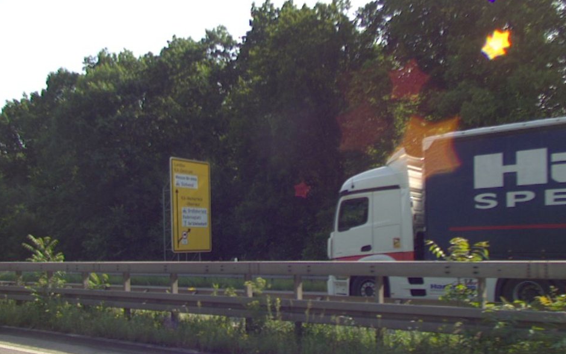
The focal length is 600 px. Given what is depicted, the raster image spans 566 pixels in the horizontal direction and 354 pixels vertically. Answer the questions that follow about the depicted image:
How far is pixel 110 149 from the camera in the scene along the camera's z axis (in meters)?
63.8

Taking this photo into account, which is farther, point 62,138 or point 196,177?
point 62,138

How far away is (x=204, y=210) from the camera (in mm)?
32084

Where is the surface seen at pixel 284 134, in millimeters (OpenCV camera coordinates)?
(12, -3016, 45348)

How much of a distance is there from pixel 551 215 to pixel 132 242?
5412 cm

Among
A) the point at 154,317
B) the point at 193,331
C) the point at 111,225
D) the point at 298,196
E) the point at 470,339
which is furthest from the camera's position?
the point at 111,225

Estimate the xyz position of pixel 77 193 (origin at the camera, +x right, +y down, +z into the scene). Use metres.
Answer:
(-21.86, 1.57, 62.25)

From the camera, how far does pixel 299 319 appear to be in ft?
26.6

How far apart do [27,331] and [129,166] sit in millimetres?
55255

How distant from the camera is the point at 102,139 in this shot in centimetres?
6146

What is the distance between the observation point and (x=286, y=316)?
832 centimetres

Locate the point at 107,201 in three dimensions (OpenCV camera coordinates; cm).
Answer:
(-1894, 244, 6336)

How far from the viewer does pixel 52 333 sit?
10.4 m

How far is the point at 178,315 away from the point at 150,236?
173 ft

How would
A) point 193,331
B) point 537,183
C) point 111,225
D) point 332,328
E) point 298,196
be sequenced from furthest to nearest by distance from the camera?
point 111,225
point 298,196
point 537,183
point 193,331
point 332,328

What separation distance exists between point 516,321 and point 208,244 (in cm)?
2666

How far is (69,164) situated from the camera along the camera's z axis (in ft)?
206

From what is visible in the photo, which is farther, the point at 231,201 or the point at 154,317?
the point at 231,201

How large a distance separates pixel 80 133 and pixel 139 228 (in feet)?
38.1

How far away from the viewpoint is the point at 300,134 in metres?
46.7

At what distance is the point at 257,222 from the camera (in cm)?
4521

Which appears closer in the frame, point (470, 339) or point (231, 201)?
point (470, 339)

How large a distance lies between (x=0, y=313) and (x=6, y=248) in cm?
7101
